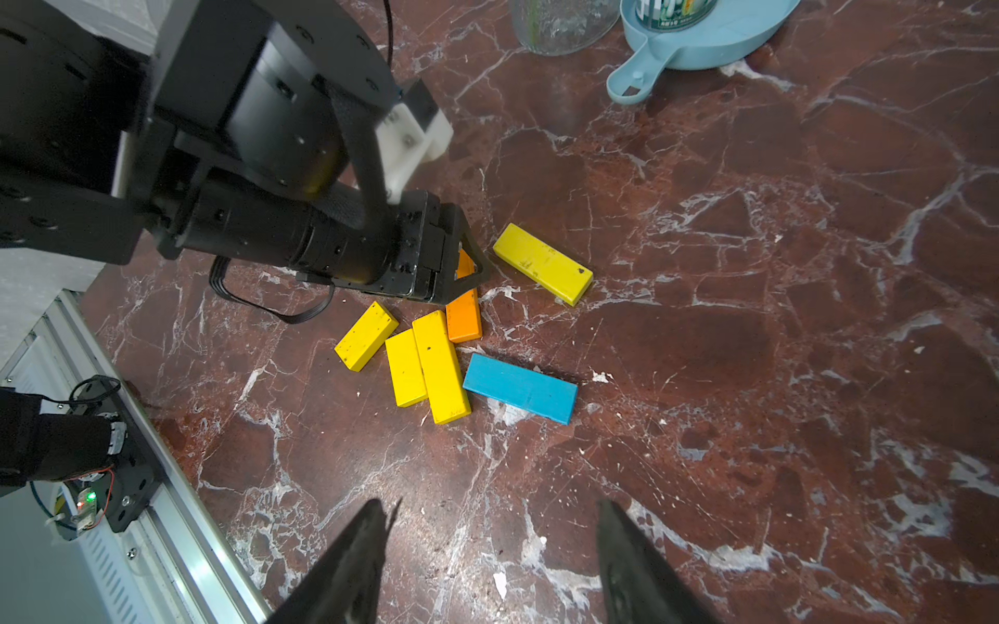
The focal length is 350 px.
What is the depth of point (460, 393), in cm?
29.4
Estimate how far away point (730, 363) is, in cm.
25.5
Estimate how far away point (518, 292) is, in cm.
32.0
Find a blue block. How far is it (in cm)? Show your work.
Location: (520, 388)
Edge pixels: (467, 370), (574, 406)
Apparent size = √((574 − 467)² + (406 − 370)²) = 113 px
Real size ≈ 9.0 cm
Depth = focal length × real size / apparent size = 350 × 9.0 / 113 = 27.9 cm
